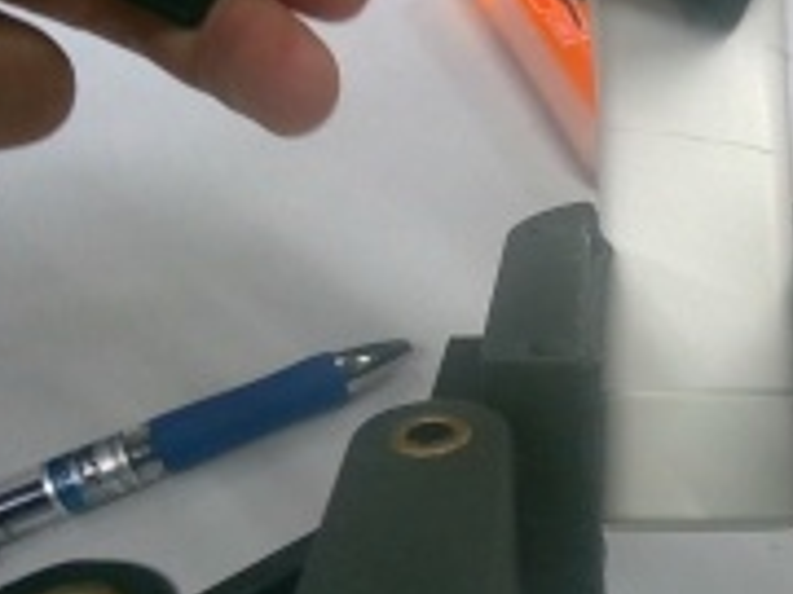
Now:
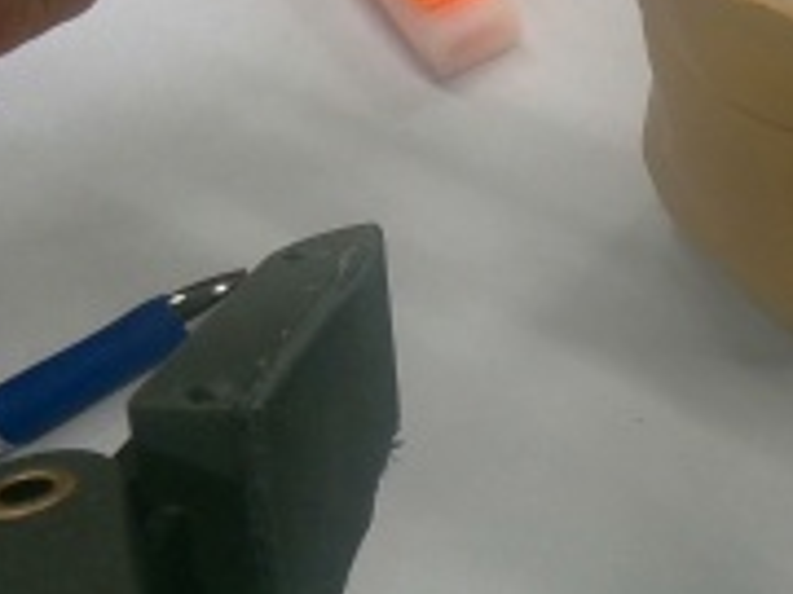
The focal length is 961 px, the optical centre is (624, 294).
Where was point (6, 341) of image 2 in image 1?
[166, 367]
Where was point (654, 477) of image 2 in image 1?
out of view
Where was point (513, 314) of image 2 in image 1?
hidden
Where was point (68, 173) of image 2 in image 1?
[235, 214]
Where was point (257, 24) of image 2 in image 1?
[425, 101]
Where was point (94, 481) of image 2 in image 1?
on the gripper
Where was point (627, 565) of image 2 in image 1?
out of view
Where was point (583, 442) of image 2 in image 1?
[717, 560]
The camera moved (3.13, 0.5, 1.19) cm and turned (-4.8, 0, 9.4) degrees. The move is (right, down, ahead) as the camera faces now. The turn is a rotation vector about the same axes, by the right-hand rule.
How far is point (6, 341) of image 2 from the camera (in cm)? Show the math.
Match in image 1: (166, 367)
Lens distortion: small
Corrected for the turn = (166, 367) rotated by (4.8, 0, -9.4) degrees = (180, 360)
Shift in x = 180 - 6 = 174 px
Pixels from centre = 180 - 624 = -444 px
Depth = (focal length * move right - pixels from centre * move ahead) / shift = (961 * 3.13 - (-444) * 1.19) / 174 = (3007.93 - (-528.36)) / 174 = 3536.29 / 174 = 20.3 cm
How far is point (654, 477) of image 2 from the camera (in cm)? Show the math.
Match in image 1: out of view, so can't triangulate
Depth ≈ 16.6 cm
